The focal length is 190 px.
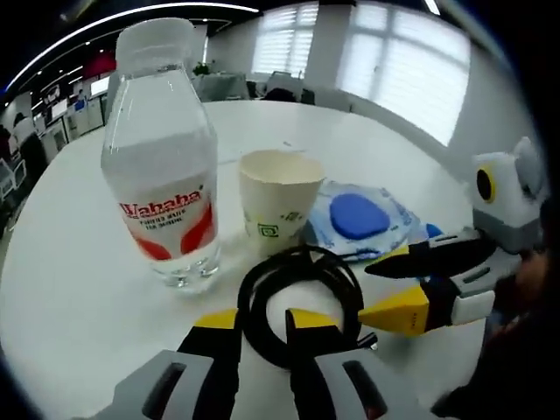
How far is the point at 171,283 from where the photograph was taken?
0.437ft

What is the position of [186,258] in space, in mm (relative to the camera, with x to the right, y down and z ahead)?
(-59, 25, 118)

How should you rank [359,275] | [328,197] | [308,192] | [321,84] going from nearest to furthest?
[308,192], [359,275], [328,197], [321,84]

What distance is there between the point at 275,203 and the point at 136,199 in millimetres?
94

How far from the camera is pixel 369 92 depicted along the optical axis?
6.102 ft

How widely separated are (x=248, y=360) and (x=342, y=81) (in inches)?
128.08

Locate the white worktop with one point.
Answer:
(79, 289)

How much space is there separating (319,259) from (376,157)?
0.46 meters

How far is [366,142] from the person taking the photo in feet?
1.87

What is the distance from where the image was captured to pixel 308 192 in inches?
5.42

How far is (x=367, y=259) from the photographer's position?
0.20m

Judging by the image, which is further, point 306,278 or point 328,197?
point 328,197

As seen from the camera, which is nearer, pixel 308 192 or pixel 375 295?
pixel 308 192

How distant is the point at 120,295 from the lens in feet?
0.43

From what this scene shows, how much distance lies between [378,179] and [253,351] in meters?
0.41

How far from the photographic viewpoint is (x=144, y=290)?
0.14 meters

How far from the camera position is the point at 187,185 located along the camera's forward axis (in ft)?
0.28

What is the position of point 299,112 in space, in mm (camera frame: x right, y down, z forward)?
(119, -481, 703)
